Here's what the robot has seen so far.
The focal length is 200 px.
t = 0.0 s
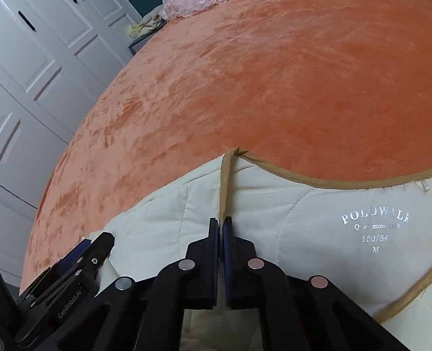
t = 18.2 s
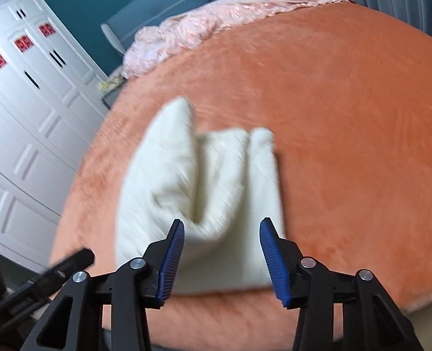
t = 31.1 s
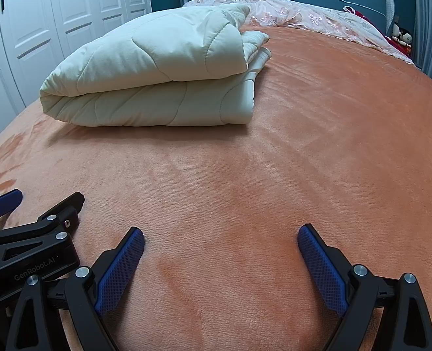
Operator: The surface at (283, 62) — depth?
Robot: 347 mm
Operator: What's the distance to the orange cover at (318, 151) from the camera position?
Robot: 159 mm
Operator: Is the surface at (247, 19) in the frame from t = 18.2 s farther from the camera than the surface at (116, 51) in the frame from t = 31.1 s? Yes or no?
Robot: yes
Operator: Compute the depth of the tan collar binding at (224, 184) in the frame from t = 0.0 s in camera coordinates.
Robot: 132 mm
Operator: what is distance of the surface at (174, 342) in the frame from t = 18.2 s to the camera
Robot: 231 mm
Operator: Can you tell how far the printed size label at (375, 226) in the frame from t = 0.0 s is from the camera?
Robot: 79 mm
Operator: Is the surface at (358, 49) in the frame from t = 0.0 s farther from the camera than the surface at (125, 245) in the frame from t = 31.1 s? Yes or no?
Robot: yes
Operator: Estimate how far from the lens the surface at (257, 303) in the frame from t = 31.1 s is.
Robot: 86 mm
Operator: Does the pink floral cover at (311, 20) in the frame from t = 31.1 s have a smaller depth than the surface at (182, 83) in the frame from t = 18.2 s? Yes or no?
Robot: no
